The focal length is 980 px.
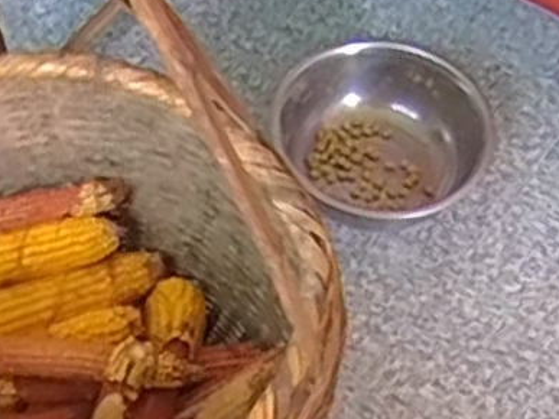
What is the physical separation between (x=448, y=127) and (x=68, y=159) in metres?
0.41

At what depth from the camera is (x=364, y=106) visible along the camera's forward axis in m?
1.07

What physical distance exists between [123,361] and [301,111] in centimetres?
40.2

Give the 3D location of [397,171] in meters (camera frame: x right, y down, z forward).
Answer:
(0.128, -0.041, 1.066)

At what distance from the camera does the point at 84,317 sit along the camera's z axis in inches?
32.88

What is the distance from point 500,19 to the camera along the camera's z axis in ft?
3.96

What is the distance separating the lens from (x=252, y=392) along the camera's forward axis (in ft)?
2.51

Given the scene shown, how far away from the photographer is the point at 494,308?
988 millimetres

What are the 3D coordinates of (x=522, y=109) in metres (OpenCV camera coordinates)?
(0.276, -0.114, 1.123)

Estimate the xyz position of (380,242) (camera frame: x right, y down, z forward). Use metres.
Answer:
(0.105, 0.034, 1.018)

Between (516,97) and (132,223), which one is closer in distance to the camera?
(132,223)

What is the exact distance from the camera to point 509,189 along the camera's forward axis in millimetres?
1070

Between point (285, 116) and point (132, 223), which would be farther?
point (285, 116)

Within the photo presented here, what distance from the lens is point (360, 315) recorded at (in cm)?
97.6

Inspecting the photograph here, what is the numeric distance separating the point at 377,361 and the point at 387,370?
0.01 metres

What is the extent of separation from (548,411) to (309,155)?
1.190 ft

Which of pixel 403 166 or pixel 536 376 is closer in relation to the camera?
pixel 536 376

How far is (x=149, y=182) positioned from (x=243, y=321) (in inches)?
6.14

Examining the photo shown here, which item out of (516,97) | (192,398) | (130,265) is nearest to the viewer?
(192,398)

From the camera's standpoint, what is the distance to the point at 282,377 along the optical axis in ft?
1.96

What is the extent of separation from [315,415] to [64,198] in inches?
13.10

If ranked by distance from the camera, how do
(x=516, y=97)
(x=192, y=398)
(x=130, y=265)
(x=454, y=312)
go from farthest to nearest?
(x=516, y=97), (x=454, y=312), (x=130, y=265), (x=192, y=398)

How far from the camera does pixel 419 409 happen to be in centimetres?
92.4
